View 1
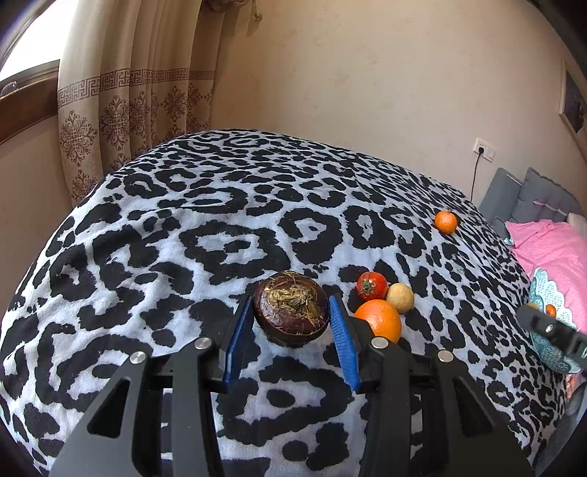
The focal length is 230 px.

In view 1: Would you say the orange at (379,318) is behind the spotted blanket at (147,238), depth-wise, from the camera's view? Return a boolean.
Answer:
False
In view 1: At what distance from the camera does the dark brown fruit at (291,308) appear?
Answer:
Depth: 0.108 m.
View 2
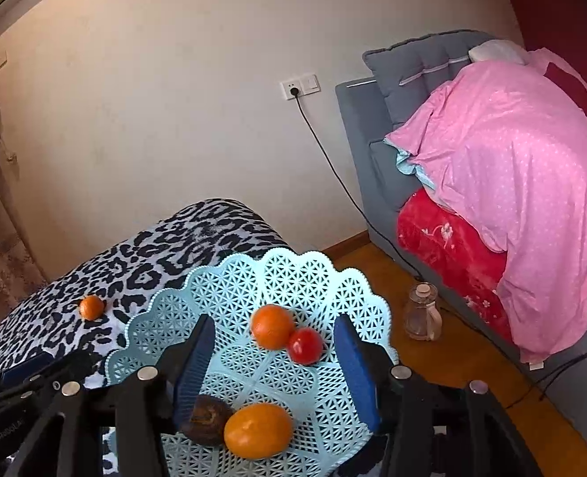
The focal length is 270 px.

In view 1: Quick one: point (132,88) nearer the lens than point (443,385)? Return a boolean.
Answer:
False
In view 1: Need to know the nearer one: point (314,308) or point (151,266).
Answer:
Looks like point (314,308).
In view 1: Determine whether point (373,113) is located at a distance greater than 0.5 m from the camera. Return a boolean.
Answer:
True
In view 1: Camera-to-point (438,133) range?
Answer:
Point (438,133) sits about 0.908 m away.
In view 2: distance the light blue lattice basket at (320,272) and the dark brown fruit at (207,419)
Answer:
The distance is about 0.146 m.
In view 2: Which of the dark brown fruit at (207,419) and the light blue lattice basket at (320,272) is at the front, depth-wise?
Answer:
The dark brown fruit is the nearer one.
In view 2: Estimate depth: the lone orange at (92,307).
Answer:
The camera is 0.303 m from the lone orange at (92,307).
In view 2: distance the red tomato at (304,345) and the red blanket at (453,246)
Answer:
0.875 m
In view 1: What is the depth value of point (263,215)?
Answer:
0.238 m.
